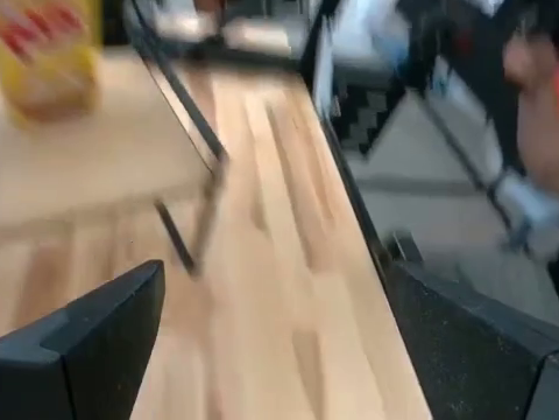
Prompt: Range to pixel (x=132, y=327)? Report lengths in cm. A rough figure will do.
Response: The estimated depth of pixel (x=132, y=327) from the camera is 8 centimetres.

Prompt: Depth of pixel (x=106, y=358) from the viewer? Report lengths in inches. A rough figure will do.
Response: The range from the camera to pixel (x=106, y=358) is 3 inches.

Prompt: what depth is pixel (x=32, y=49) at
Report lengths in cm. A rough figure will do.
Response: From the lens, pixel (x=32, y=49) is about 26 centimetres away.

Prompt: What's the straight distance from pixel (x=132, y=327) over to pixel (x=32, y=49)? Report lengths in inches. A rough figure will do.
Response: The segment joining pixel (x=132, y=327) and pixel (x=32, y=49) has a length of 11 inches.

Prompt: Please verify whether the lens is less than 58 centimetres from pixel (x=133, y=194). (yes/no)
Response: Yes.

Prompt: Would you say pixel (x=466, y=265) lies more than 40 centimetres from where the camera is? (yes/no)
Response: Yes.

